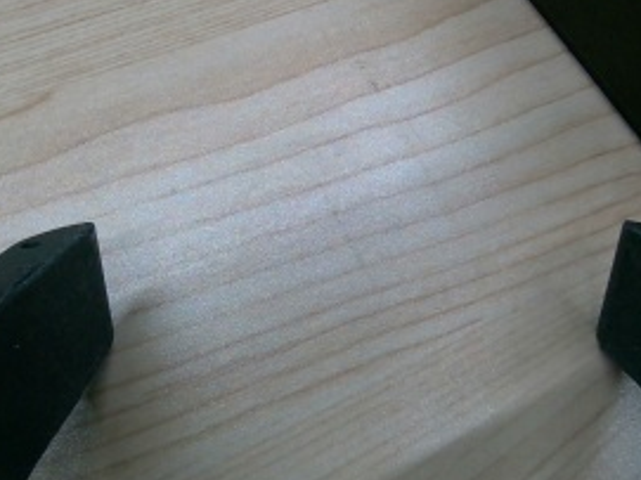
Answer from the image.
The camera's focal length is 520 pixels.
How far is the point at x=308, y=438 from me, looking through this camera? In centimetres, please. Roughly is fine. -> About 9 centimetres
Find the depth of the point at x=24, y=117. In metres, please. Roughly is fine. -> About 0.12 metres
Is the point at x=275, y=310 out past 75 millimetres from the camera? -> Yes
